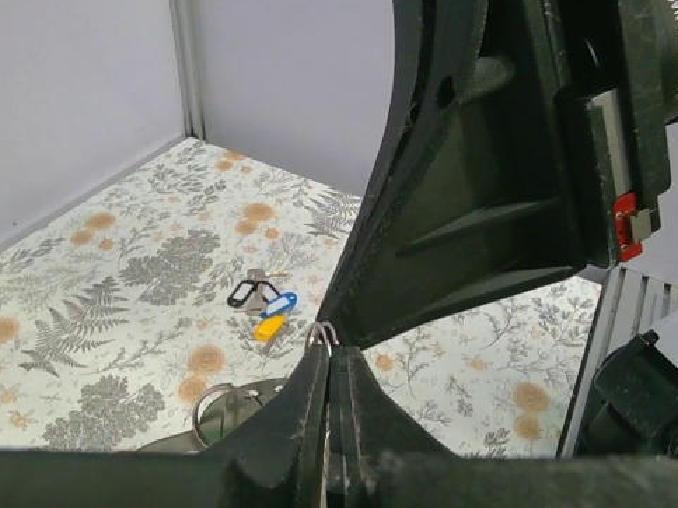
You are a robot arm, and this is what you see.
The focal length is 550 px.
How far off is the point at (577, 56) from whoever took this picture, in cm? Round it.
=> 14
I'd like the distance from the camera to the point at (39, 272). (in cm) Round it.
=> 68
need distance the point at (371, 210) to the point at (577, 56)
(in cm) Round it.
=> 7
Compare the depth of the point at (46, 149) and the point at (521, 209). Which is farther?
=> point at (46, 149)
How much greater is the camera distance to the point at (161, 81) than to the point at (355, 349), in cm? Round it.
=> 77
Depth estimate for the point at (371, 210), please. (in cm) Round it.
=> 16
